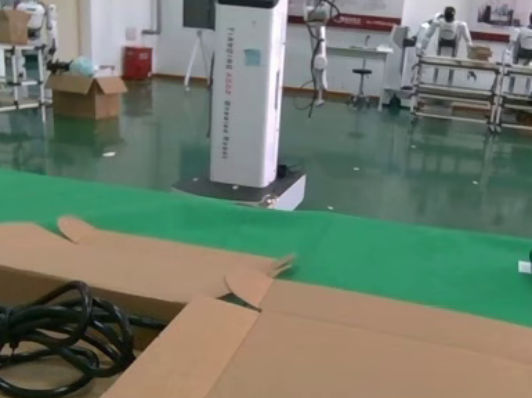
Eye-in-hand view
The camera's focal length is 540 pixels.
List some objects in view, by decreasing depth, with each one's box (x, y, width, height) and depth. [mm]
red box: [123, 47, 30, 33]; 6828 mm
metal shelf rack: [412, 55, 90, 75]; 6410 mm
brown cardboard box: [468, 44, 24, 17]; 6194 mm
white robot: [416, 6, 57, 52]; 6160 mm
brown cardboard box: [47, 75, 80, 45]; 5097 mm

